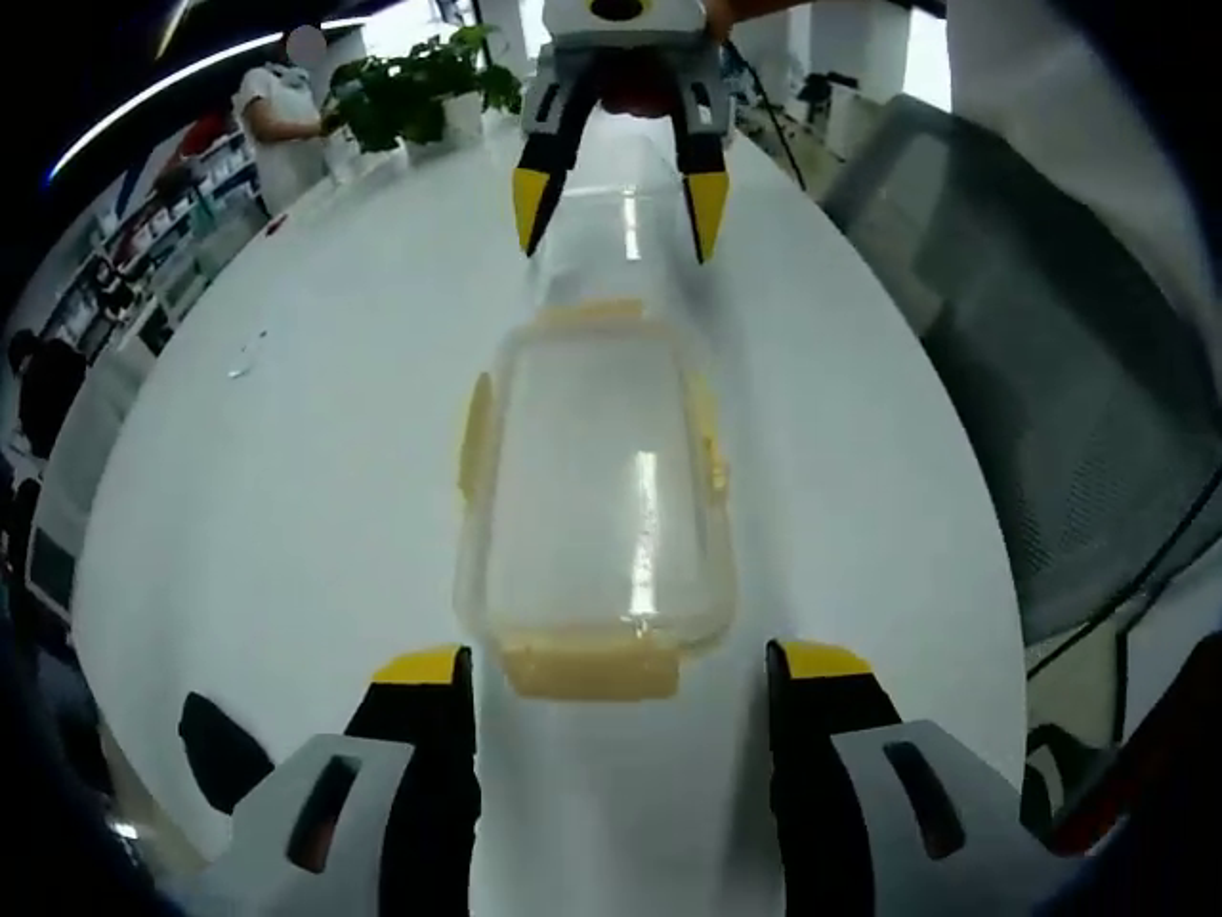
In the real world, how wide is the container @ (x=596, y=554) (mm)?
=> 114 mm.
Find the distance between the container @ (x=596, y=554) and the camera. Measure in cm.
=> 16.2 cm.
